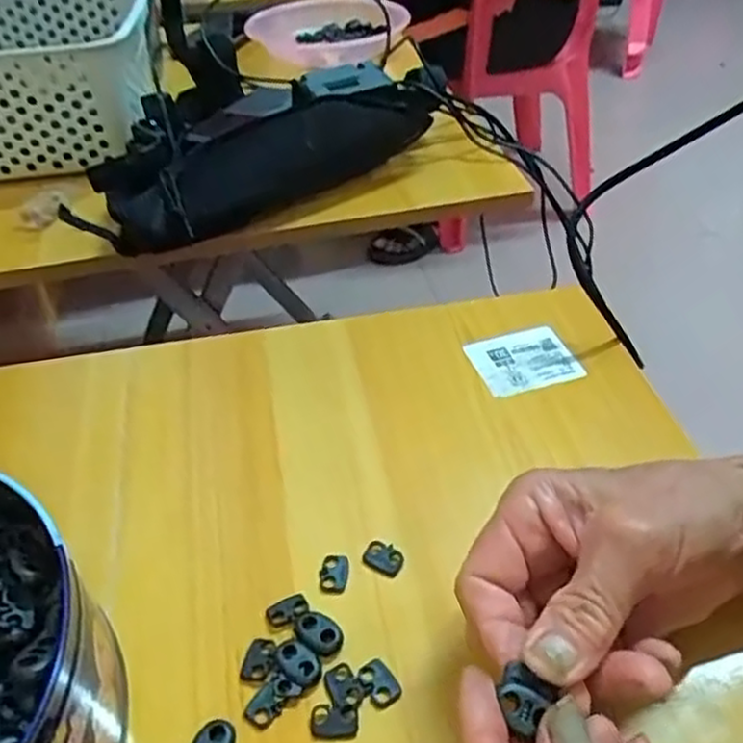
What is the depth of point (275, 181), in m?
0.569
